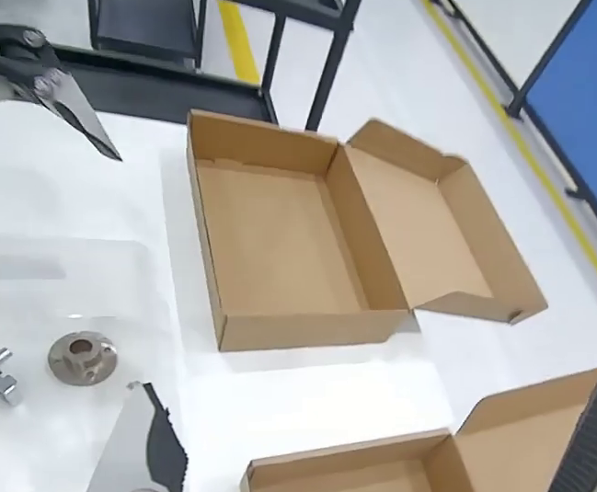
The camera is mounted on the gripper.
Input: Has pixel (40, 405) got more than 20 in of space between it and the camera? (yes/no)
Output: No
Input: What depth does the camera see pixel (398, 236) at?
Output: 0.628 m
